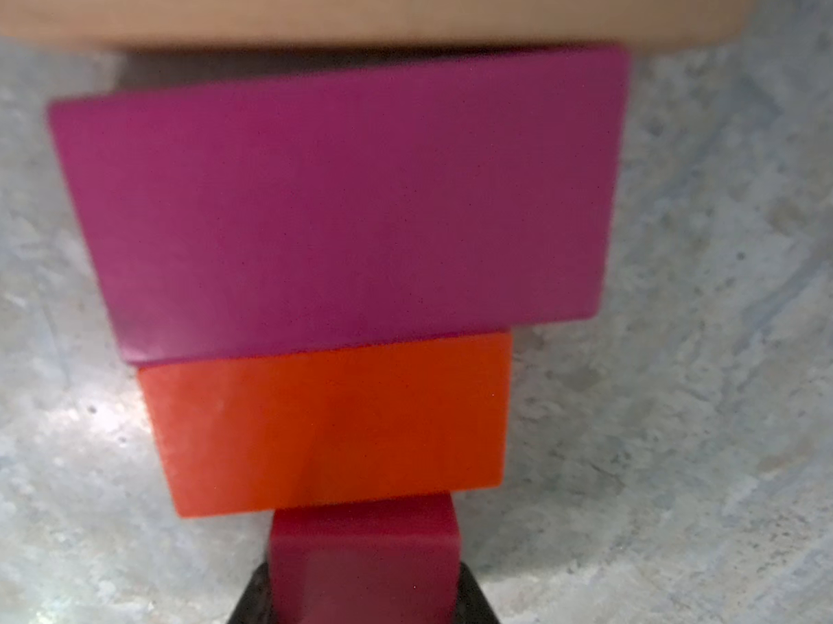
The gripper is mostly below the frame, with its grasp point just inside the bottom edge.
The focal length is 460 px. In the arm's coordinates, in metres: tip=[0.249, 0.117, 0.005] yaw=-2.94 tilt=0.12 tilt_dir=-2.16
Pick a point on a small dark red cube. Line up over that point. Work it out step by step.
Small dark red cube: at (365, 559)
Spot straight below the gripper: (360, 618)
Error right in the image ≈ -0.001 m
Error up in the image ≈ 0.026 m
Image right, in the arm's axes = (cos(yaw), sin(yaw)) = (cos(-2.94), sin(-2.94)) = (-0.980, -0.200)
Image up, in the arm's axes = (-sin(yaw), cos(yaw)) = (0.200, -0.980)
Move = error right × image right + error up × image up = -0.001 × (-0.980, -0.200) + 0.026 × (0.200, -0.980) = (0.006, -0.025) m
New position = tip + move = (0.249, 0.117) + (0.006, -0.025) = (0.255, 0.092) m
Distance to move = √(0.006² + (-0.025)²) = 0.026 m
Lined up before the move (within 0.02 m)? 0.026 ≥ 0.02, so no
